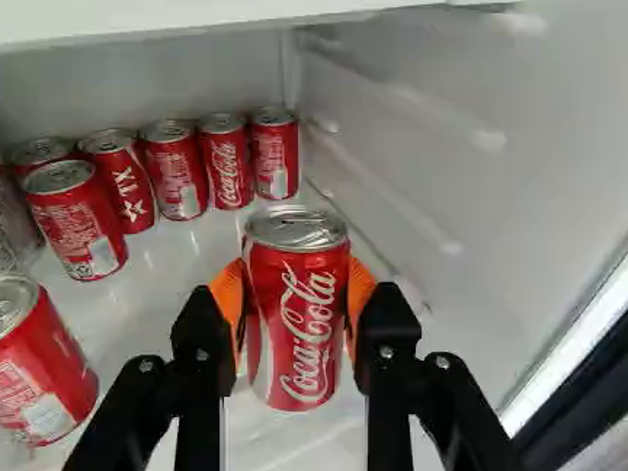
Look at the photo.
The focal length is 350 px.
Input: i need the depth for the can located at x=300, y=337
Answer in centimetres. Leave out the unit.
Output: 17.9
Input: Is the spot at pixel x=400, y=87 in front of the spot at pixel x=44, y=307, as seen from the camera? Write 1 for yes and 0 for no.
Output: 0
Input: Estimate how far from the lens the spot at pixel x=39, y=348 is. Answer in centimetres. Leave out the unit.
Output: 18.5
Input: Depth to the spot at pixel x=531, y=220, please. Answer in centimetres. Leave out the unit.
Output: 20.2
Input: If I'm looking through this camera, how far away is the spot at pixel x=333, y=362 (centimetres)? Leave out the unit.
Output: 19.5
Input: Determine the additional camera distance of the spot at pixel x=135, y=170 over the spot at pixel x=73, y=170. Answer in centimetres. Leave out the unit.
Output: 5.0
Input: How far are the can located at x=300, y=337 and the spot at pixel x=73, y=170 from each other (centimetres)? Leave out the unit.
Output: 25.0
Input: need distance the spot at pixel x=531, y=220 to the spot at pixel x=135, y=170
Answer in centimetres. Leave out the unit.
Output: 33.4
